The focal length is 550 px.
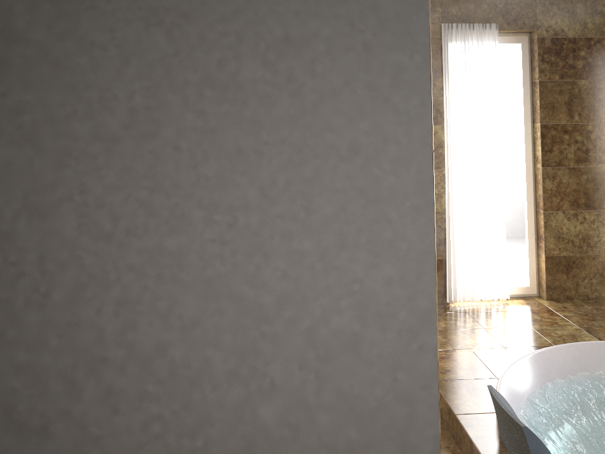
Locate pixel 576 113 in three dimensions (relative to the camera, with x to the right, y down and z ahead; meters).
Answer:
(2.27, -0.92, 4.47)

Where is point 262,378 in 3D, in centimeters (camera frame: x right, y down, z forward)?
(-4, 15, 62)

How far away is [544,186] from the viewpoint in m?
4.57

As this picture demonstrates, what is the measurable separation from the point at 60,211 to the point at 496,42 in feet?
14.5

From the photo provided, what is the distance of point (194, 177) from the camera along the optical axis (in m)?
0.58

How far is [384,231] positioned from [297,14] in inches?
9.8

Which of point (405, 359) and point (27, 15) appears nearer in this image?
point (27, 15)

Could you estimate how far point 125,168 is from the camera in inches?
22.6

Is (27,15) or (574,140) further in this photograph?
(574,140)

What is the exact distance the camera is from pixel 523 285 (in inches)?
207

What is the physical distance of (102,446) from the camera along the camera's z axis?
0.62 metres

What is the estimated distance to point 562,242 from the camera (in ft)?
15.3

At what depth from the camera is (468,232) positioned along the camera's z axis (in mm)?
4559

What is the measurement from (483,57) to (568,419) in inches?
106

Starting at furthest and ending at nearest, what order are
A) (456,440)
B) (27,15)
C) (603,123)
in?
(603,123), (456,440), (27,15)

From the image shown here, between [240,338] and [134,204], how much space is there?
0.58 ft

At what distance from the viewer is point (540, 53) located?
4364mm

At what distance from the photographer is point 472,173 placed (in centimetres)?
447

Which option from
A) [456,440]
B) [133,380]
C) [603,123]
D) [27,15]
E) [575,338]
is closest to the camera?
[27,15]

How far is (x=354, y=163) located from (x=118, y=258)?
0.26 metres

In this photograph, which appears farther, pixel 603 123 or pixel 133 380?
pixel 603 123

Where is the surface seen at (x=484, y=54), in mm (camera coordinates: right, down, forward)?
(1489, -1379, 4317)

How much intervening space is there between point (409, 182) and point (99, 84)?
343mm
